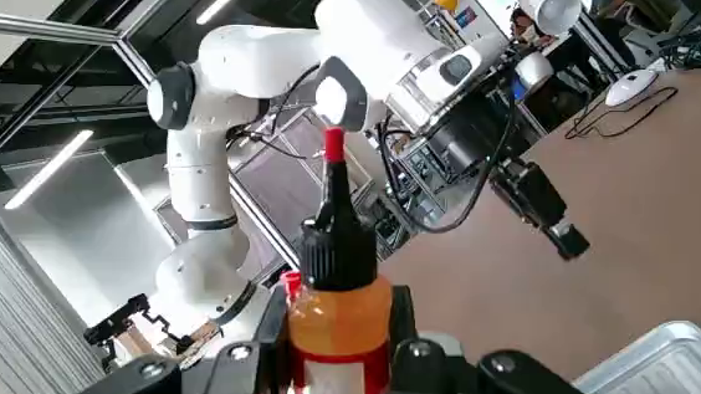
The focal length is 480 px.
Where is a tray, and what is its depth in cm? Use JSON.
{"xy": [673, 382], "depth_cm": 40.2}
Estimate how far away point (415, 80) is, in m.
0.467
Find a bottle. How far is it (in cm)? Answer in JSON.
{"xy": [338, 315], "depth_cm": 12.2}
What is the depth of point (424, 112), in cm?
45.8
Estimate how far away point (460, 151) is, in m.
0.453
